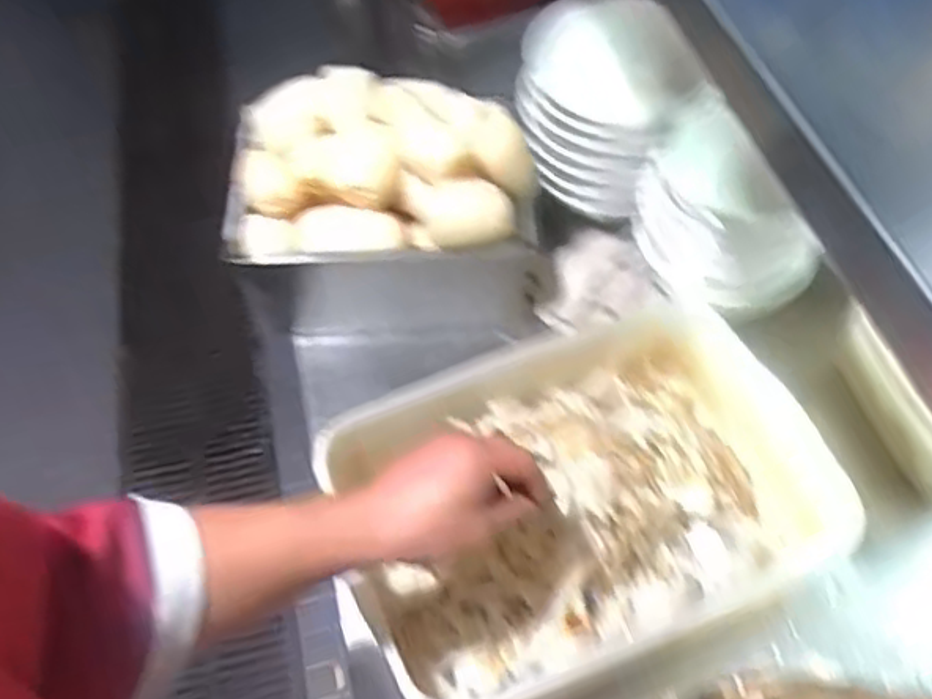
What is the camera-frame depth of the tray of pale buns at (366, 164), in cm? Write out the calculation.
Edges: (232, 176), (532, 156)
Actual size across the view: about 30.1 cm
Size in the image = sqrt((532 - 232)^2 + (176 - 156)^2) = 301 px
Focal length: about 920 px
Depth = focal length * actual size / size in the image = 920 * 30.1 / 301 = 92.0 cm
